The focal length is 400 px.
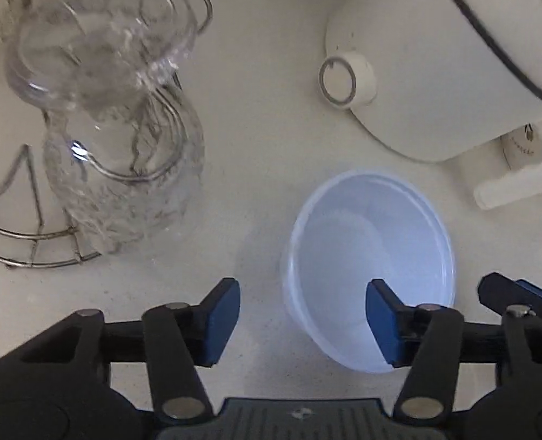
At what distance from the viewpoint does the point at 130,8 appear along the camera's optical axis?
105 millimetres

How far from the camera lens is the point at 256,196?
25.3 centimetres

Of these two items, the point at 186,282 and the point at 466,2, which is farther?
the point at 186,282

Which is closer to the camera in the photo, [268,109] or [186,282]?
[186,282]

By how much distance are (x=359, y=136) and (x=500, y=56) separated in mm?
132

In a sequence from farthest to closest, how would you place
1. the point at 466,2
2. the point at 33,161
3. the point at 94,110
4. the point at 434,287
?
the point at 434,287
the point at 33,161
the point at 466,2
the point at 94,110

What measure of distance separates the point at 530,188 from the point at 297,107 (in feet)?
0.614

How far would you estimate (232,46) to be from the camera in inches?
10.66

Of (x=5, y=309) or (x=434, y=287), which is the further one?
(x=434, y=287)

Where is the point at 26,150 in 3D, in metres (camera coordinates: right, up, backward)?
(-0.140, 0.037, -0.200)

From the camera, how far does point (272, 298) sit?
24.1 centimetres

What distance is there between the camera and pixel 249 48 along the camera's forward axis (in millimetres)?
276

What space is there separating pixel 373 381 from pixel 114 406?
0.229 metres

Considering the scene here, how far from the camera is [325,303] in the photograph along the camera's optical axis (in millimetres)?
253

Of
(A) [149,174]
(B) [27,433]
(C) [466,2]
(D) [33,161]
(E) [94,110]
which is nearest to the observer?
(B) [27,433]

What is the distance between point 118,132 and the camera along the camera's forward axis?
13.2cm

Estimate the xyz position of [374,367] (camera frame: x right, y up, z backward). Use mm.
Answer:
(56, -83, -212)

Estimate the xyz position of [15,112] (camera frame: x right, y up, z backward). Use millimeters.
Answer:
(-153, 60, -200)

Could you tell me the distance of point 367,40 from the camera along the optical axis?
245 millimetres

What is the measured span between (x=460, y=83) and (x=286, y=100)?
0.398 ft

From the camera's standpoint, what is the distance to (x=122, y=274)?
0.211m

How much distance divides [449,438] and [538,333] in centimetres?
4.6

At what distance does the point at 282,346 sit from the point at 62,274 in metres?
0.133
